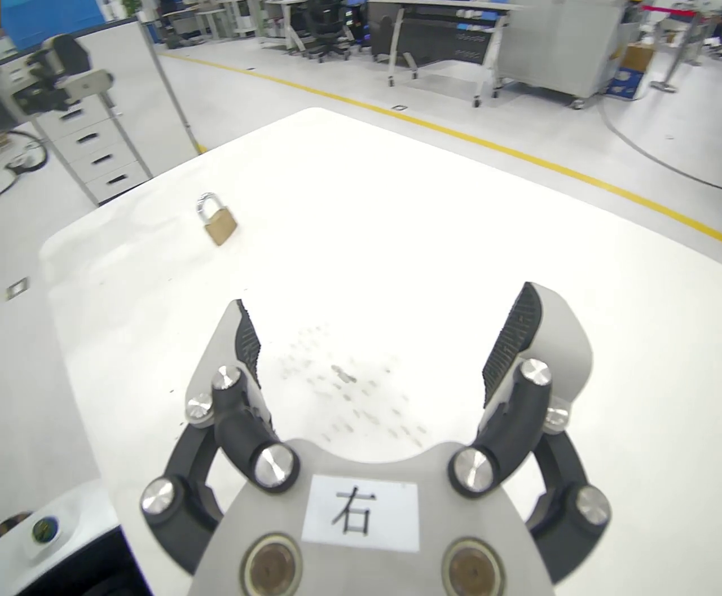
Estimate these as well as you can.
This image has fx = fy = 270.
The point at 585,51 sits 205.1 cm from the camera.
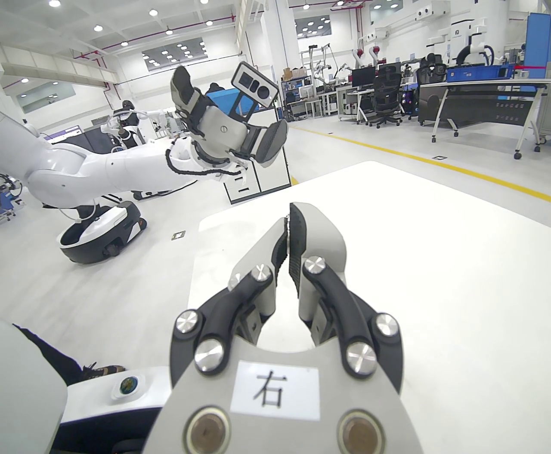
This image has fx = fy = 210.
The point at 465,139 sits 256.8 cm from the camera.
